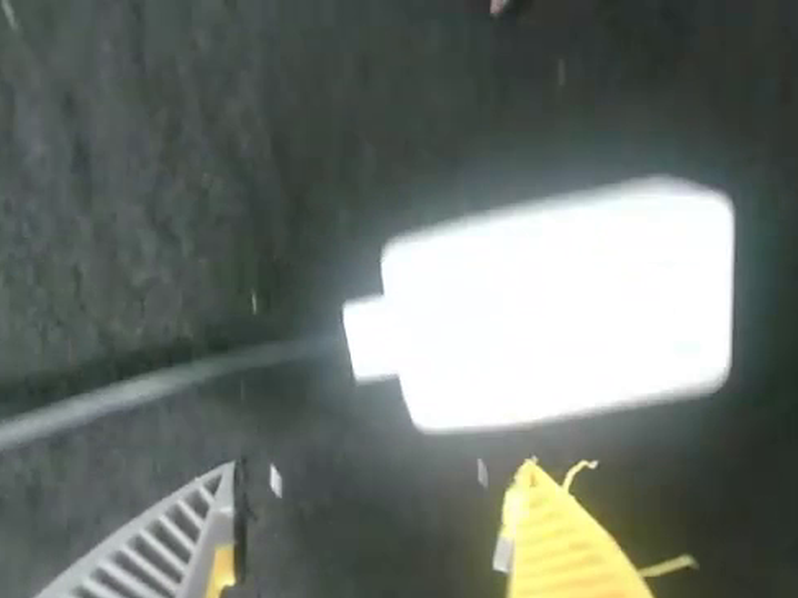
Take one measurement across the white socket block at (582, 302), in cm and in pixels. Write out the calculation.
Physical span ≈ 6.2 cm
Opposite edges: (348, 345), (734, 276)
Span in pixels = √((734 - 348)² + (345 - 276)²) = 392 px
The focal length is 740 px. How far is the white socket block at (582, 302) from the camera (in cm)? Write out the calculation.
Distance = focal length × physical span / span in pixels = 740 × 6.2 / 392 = 11.7 cm
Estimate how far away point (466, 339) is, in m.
0.121
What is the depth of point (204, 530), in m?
0.110
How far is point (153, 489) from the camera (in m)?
0.148
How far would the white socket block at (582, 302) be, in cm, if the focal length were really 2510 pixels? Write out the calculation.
Distance = focal length × physical span / span in pixels = 2510 × 6.2 / 392 = 39.7 cm
